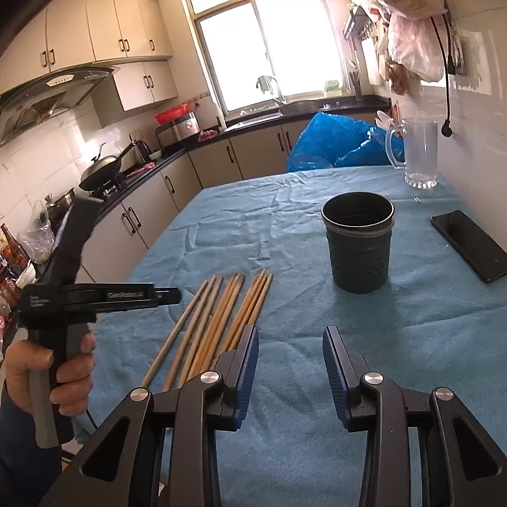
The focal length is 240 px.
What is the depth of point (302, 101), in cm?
132.1
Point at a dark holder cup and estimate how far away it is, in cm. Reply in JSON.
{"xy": [357, 246], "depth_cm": 23.9}
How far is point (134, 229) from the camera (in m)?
1.08
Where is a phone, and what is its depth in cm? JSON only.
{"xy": [472, 246], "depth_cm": 28.5}
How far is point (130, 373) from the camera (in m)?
0.26
